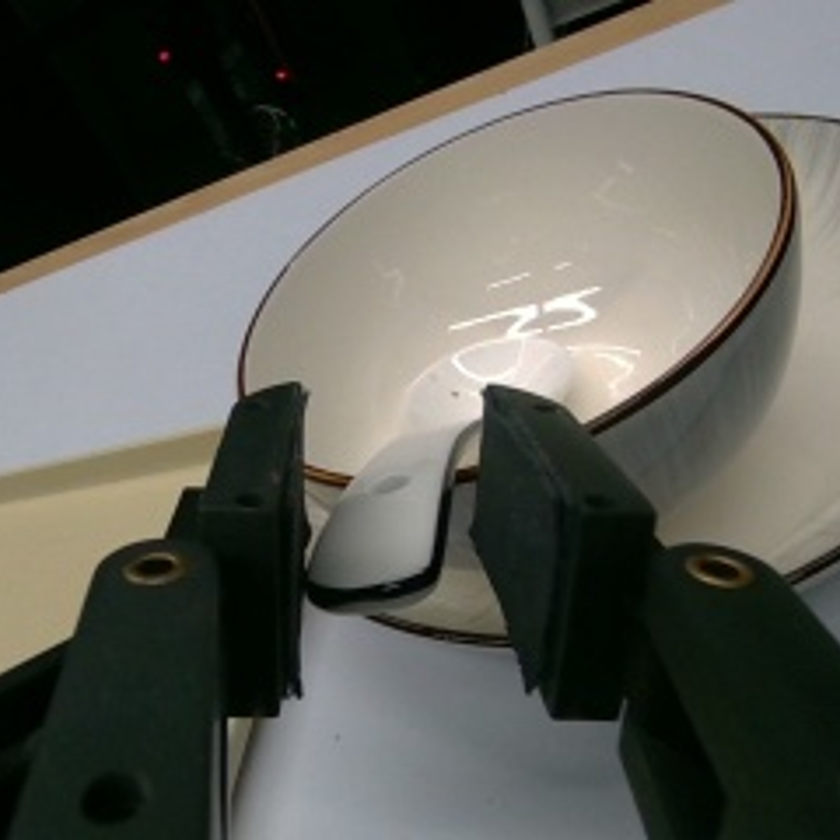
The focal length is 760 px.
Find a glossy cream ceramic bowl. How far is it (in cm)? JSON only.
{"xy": [589, 225], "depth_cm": 18.6}
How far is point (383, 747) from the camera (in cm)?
17.4
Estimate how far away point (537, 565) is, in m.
0.081
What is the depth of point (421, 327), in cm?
20.2
